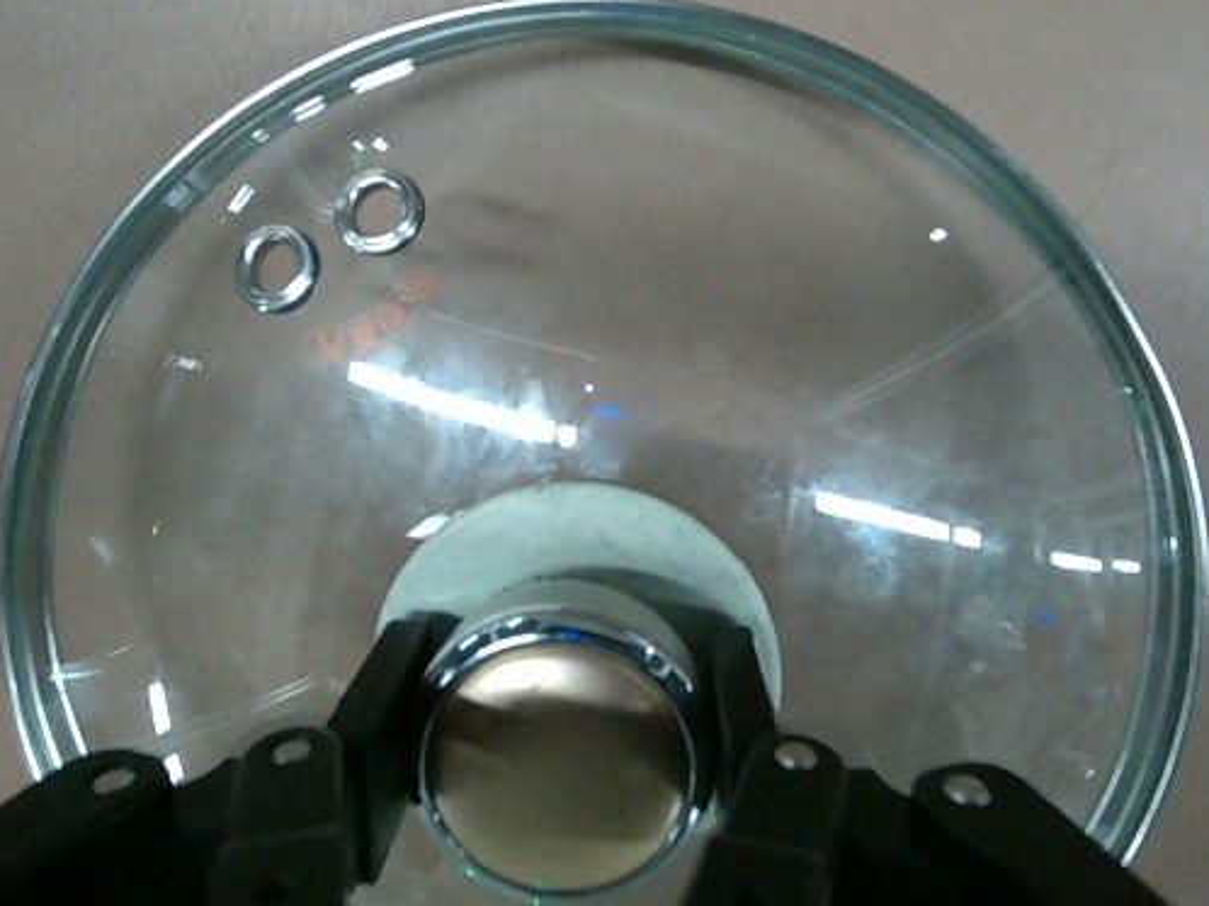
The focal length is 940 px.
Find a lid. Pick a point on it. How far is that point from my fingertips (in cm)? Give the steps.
Where the fingertips would meet: pixel (567, 708), depth ≈ 16.4 cm
Lid: pixel (663, 251), depth ≈ 19.5 cm
Ahead = object depth - fingertip depth = 19.5 - 16.4 = 3.1 cm
Right of the fingertips ≈ 1.8 cm
Down from the fingertips ≈ -8.3 cm
Straight-line distance = √(ahead² + right² + down²) = √(3.1² + 1.8² + (-8.3)²) = 9.0 cm
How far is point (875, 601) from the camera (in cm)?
20.7
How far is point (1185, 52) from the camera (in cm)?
19.7
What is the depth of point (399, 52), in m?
0.191
